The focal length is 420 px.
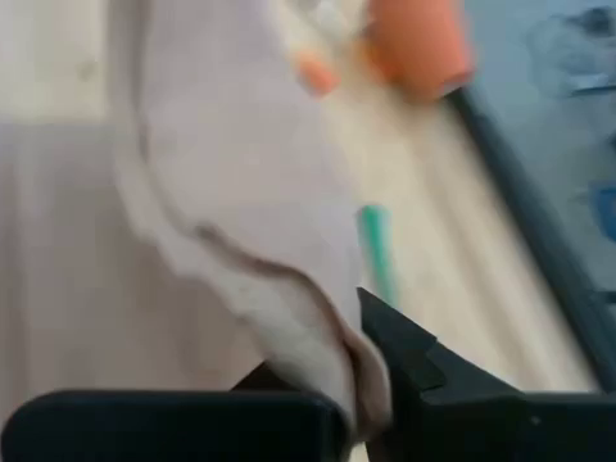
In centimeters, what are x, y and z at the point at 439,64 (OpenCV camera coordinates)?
(11.8, -14.9, 37.2)

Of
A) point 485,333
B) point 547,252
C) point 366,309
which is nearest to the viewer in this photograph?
point 366,309

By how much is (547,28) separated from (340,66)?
2448mm

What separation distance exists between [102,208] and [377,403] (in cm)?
24.1

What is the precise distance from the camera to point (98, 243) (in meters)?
0.251

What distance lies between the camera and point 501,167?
0.406 m

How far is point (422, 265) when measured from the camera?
0.344 meters

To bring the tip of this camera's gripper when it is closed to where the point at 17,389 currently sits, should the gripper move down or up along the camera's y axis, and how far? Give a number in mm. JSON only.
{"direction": "down", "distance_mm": 63}

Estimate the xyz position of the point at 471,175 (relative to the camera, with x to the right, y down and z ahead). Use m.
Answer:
(0.160, -0.055, 0.407)

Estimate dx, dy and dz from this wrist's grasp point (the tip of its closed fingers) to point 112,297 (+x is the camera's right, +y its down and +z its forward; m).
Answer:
(-0.126, 0.020, 0.134)

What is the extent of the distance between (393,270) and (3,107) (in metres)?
0.294

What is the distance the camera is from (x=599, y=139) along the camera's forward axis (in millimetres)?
2066

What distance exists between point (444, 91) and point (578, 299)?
0.227 metres

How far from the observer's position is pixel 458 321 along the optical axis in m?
0.338

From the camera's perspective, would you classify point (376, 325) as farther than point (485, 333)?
No

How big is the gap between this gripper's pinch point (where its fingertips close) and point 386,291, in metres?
0.220

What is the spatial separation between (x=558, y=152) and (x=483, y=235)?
185.1 cm

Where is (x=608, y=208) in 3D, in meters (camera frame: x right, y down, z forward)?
(1.374, -0.103, 1.892)

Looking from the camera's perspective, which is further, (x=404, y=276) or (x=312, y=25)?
(x=312, y=25)

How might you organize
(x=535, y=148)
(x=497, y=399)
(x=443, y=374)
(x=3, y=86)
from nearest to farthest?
1. (x=497, y=399)
2. (x=443, y=374)
3. (x=3, y=86)
4. (x=535, y=148)

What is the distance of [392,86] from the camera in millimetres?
408

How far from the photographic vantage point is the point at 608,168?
200.8cm

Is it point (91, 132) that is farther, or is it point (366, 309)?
point (91, 132)

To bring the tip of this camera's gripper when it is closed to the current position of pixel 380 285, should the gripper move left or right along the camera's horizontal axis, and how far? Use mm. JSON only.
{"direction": "right", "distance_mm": 47}

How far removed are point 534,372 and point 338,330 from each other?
0.343 meters

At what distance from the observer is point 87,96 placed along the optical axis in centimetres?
28.5

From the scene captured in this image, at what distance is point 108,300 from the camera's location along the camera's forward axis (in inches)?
9.52
